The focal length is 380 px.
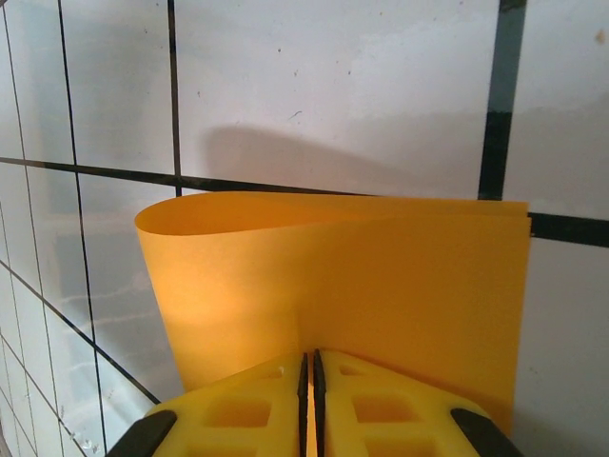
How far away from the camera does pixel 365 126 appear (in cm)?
7.8

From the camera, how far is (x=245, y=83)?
0.326ft

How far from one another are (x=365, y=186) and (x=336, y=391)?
0.041 metres

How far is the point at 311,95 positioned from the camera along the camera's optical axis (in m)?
0.086

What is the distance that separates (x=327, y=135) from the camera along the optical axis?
0.276 feet

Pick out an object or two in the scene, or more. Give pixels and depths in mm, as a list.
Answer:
- white tiled table [333,76]: 81 mm

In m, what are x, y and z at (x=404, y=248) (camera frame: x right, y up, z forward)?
(0.019, -0.003, 0.072)

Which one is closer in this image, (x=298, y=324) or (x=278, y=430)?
(x=278, y=430)

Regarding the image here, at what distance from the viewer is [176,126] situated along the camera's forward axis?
12.4 cm

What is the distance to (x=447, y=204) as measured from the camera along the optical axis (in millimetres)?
68

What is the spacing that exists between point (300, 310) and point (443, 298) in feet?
0.108

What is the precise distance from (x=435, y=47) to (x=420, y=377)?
0.063 m

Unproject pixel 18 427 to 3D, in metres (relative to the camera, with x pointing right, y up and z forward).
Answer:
(-0.338, -0.230, 0.442)

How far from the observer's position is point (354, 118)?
0.260 feet

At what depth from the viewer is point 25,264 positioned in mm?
300

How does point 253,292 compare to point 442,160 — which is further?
point 253,292

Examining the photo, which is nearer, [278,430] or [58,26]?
[278,430]

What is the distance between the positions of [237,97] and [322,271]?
5.4 cm
